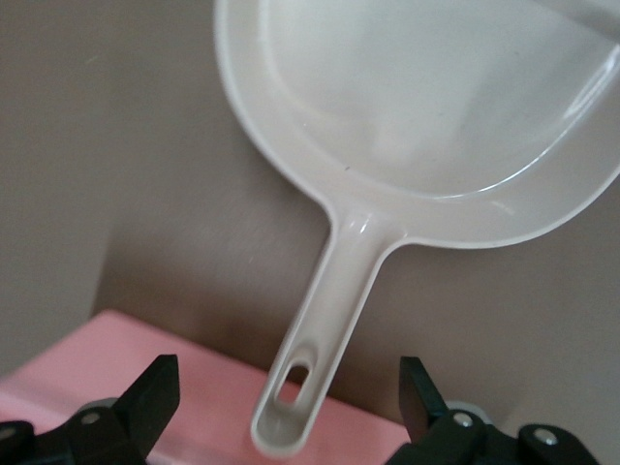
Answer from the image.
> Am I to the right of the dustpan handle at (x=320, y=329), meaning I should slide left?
no
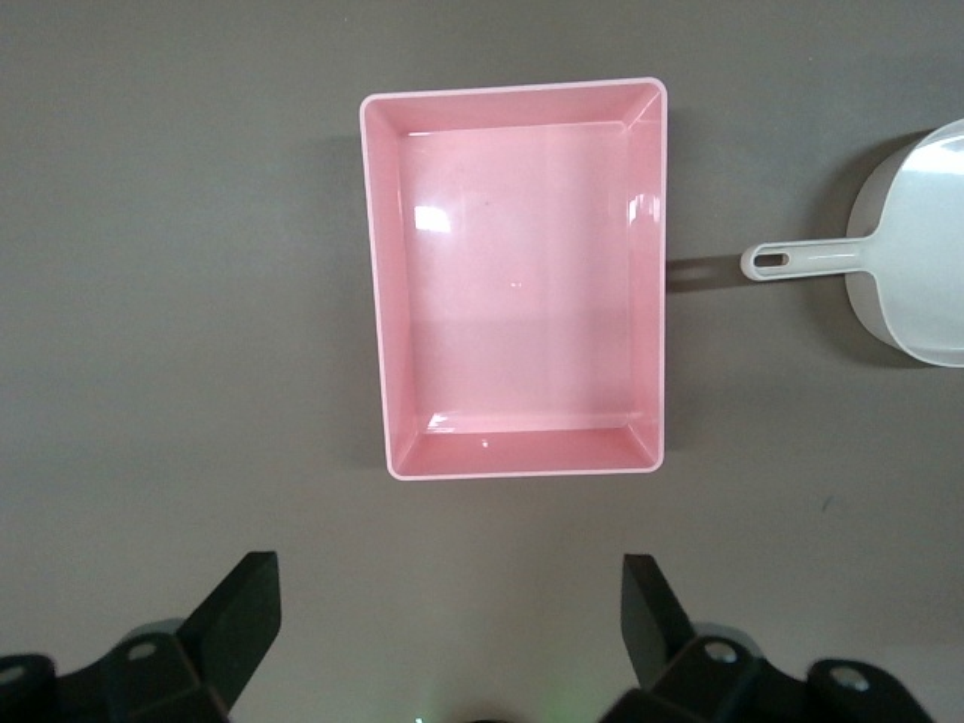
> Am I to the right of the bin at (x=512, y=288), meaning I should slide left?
no
